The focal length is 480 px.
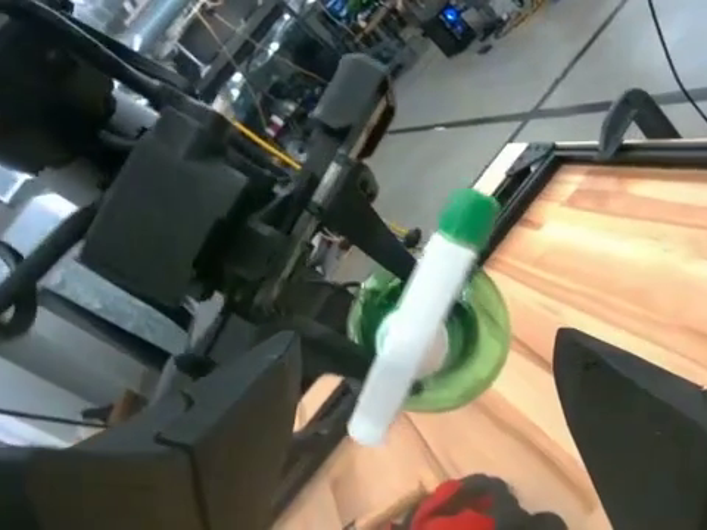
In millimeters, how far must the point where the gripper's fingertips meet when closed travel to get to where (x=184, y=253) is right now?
89

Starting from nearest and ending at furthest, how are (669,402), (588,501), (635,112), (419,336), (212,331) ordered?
(669,402) → (419,336) → (212,331) → (588,501) → (635,112)

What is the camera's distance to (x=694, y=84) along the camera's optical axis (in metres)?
1.868

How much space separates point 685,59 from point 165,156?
8.430 feet

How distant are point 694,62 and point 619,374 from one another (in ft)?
8.302

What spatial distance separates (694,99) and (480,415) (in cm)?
201.2

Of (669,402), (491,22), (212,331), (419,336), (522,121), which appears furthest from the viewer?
(491,22)

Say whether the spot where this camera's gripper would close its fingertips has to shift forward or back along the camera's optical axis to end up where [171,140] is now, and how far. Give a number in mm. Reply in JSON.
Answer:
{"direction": "forward", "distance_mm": 42}

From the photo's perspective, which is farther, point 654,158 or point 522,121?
point 522,121

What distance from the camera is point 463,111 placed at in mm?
3867

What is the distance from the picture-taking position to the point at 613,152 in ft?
1.744

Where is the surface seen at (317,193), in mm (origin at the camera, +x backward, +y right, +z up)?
(-206, -15, 30)

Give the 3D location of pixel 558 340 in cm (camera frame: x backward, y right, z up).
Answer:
(-10.3, 4.6, -1.7)

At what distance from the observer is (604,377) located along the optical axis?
83 mm

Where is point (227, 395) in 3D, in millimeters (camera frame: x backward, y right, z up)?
(-72, -19, -19)

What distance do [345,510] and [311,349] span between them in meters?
0.425

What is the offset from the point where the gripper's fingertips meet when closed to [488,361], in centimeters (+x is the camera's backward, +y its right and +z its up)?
(-11.4, 4.6, -2.6)

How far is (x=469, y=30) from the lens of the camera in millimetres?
4782

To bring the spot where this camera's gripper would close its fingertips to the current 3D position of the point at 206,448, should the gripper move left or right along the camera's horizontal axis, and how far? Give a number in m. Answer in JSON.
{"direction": "left", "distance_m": 0.037}

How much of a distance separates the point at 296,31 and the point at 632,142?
533.9cm

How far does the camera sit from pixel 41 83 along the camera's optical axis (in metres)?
0.164

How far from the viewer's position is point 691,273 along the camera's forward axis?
382mm

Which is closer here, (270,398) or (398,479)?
(270,398)

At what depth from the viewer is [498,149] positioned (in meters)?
2.843

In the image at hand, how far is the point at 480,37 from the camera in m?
4.755

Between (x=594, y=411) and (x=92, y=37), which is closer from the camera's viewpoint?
(x=594, y=411)

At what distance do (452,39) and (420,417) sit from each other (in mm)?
5098
